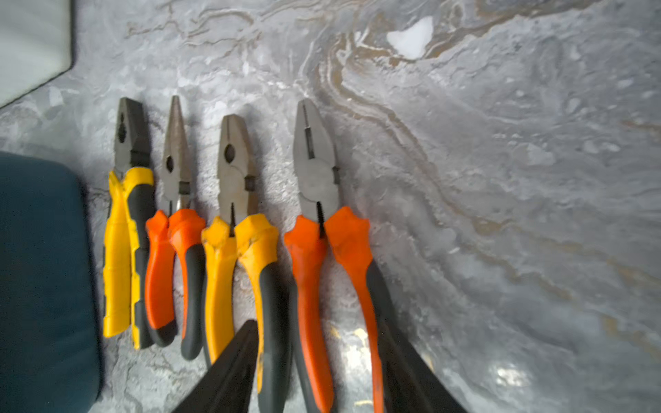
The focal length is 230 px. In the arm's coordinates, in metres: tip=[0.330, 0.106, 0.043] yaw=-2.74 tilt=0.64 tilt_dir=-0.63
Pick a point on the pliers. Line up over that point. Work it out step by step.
Pliers: at (173, 233)
Going straight down, the gripper lands at: (343, 306)
Offset right in the picture ~ -0.107 m
Offset up in the picture ~ 0.035 m
Picture right, in the arm's axes = (cos(yaw), sin(yaw)) = (cos(-2.74), sin(-2.74)) = (-0.920, -0.391)
Picture up, in the arm's axes = (-sin(yaw), cos(yaw)) = (0.391, -0.920)
Move = offset right * picture right + offset up * picture up = -0.107 * (-0.920, -0.391) + 0.035 * (0.391, -0.920) = (0.112, 0.010) m
New position = tip + move = (0.330, 0.106) + (0.112, 0.010) = (0.442, 0.116) m
Length of the move = sqrt(0.112**2 + 0.010**2) = 0.112 m
Already lined up (within 0.02 m)? 0.112 >= 0.02, so no
